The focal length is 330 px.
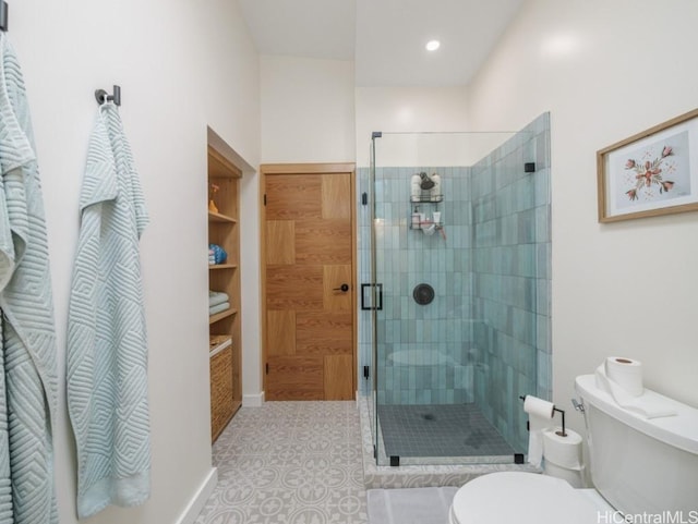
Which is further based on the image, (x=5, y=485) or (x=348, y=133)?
(x=348, y=133)

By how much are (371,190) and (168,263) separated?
4.89 feet

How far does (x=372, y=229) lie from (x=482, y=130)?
3.50ft

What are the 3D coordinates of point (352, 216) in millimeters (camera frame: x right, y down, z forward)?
(32, -380, 2750)

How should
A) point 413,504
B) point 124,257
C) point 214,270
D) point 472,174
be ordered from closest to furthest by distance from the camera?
point 124,257 → point 413,504 → point 472,174 → point 214,270

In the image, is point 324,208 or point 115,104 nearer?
point 115,104

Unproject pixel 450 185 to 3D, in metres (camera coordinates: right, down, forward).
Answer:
(0.68, -0.51, 2.21)

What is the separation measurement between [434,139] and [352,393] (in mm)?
2078

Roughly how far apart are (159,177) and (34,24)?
1.83 ft

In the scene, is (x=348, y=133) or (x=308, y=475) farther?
(x=348, y=133)

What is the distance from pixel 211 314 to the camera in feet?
7.34

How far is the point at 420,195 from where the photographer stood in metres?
2.24

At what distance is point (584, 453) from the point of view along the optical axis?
1.40 m

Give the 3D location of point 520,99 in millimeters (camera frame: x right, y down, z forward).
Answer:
(960, -908, 1854)

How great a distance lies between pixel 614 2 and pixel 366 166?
1.64 metres

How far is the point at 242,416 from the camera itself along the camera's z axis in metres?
2.51

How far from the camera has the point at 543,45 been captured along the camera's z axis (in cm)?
162

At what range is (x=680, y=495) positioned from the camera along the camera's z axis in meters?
0.81

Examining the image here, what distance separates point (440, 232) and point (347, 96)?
1.47 meters

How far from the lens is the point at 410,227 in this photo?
7.31ft

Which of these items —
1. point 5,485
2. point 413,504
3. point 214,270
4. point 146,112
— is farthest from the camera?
point 214,270

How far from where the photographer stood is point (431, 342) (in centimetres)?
224

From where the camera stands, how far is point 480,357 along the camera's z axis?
85.4 inches
